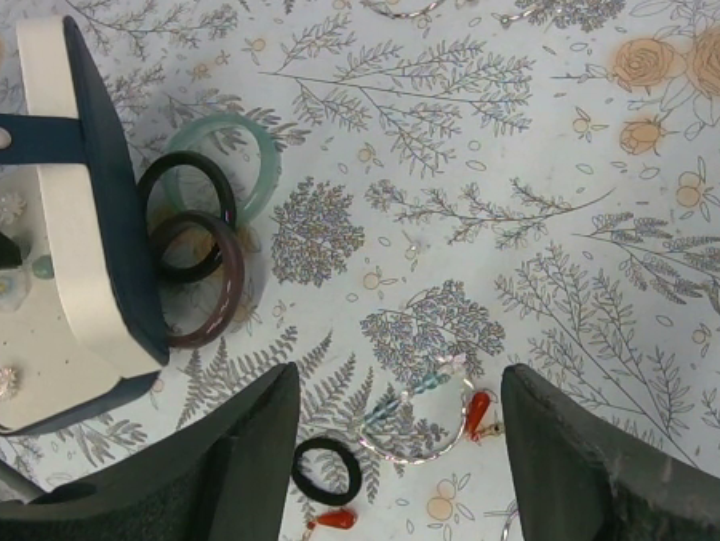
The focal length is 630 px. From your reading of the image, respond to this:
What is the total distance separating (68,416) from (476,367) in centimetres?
22.9

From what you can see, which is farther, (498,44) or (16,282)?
(16,282)

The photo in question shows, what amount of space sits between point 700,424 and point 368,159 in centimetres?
21.6

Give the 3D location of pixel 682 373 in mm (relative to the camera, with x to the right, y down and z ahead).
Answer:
(148, 47, 276)

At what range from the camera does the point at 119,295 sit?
0.825ft

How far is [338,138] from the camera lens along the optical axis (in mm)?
364

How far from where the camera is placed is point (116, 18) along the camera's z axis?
1.455 ft

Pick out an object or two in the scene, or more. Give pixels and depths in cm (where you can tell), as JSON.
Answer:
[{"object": "red drop", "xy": [479, 413], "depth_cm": 30.0}, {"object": "small black ring", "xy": [327, 471]}, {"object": "beaded hoop", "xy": [423, 420]}]

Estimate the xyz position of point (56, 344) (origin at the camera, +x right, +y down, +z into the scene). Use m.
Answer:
(-0.169, 0.042, 0.360)

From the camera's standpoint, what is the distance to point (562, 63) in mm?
326

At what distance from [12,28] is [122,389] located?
0.298m

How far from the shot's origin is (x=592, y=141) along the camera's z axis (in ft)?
1.023

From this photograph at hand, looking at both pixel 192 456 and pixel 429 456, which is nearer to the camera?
pixel 192 456

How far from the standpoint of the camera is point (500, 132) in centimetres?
33.0

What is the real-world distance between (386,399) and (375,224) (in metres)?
0.094

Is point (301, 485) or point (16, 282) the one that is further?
point (16, 282)

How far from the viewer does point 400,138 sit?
350 mm

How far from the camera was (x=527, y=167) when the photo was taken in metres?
0.321
